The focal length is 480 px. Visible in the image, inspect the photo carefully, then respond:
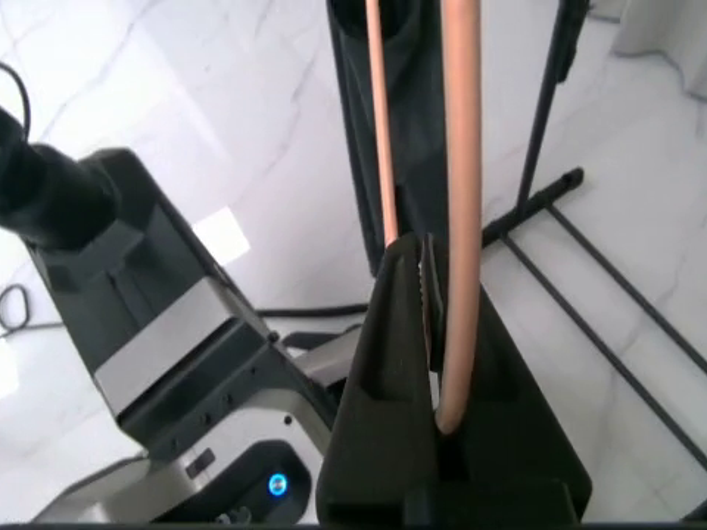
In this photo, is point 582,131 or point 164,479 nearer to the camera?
point 164,479

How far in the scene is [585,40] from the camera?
1352 mm

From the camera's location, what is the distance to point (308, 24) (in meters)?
1.55

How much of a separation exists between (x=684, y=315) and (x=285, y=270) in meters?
0.95

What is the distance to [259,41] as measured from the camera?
1.55m

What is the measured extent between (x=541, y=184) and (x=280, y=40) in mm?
952

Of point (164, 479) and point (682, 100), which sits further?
point (682, 100)

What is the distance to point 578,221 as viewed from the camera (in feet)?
3.77

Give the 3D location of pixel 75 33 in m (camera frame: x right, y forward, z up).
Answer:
(-0.998, 1.745, 0.836)

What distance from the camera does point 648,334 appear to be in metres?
1.02

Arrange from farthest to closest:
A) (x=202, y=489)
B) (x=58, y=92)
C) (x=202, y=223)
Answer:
(x=58, y=92) > (x=202, y=223) > (x=202, y=489)

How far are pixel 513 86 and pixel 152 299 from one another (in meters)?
1.22

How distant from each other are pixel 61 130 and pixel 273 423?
1.56 metres

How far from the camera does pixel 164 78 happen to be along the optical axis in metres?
1.57

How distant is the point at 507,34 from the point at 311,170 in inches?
29.00

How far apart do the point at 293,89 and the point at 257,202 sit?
1.294ft

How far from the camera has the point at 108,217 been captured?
486 millimetres

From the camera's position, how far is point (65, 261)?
0.49m

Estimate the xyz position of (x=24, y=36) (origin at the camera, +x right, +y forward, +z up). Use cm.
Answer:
(-121.0, 179.3, 84.3)

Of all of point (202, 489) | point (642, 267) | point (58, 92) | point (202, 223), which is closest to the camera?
point (202, 489)

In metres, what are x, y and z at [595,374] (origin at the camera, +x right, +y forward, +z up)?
(0.533, 1.009, -0.241)

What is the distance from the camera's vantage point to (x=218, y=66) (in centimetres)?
154.4

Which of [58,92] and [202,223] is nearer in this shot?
[202,223]
